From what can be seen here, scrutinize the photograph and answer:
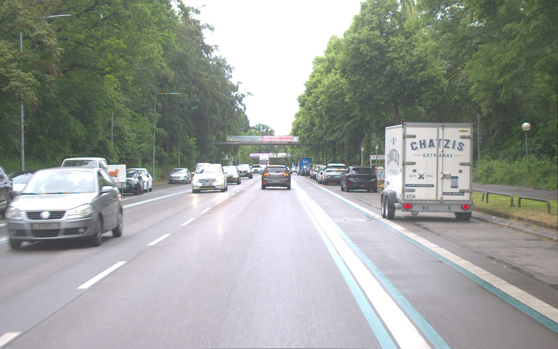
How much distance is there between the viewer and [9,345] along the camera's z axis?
26.4ft

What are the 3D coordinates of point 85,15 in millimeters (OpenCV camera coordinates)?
(-10520, -8478, 54643)

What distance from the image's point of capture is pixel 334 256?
52.0 ft

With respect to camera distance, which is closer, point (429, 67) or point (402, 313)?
point (402, 313)

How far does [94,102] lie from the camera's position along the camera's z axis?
59.7m

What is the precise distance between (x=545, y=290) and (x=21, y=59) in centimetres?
3165

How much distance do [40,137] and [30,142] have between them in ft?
28.1

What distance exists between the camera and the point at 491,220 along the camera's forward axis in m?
26.1

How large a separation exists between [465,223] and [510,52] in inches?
724

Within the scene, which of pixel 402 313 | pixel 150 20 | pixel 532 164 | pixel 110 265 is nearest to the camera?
pixel 402 313

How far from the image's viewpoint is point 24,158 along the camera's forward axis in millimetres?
52021

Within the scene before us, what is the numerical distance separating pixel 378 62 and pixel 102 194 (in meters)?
39.5

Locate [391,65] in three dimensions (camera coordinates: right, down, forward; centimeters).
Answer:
(649, -594, 5663)

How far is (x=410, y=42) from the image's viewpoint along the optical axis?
55687 millimetres

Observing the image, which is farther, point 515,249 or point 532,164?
point 532,164

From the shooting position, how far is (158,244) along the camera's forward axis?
17.9 meters

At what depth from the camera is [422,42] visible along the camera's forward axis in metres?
55.5

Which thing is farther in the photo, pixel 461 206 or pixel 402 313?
pixel 461 206

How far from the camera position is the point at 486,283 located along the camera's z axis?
12.5 metres

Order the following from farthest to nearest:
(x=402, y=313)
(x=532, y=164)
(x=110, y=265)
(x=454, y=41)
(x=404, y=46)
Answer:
1. (x=404, y=46)
2. (x=532, y=164)
3. (x=454, y=41)
4. (x=110, y=265)
5. (x=402, y=313)

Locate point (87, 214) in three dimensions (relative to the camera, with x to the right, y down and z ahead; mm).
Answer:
(-3408, 772, 17907)

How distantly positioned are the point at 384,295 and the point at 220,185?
42.9 meters

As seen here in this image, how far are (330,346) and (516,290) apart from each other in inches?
180
